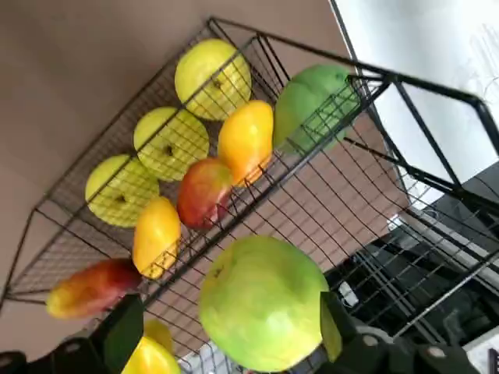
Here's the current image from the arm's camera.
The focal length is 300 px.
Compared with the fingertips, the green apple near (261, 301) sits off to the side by 1.5 cm right.
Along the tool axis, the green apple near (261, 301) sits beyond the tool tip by 1.8 cm.
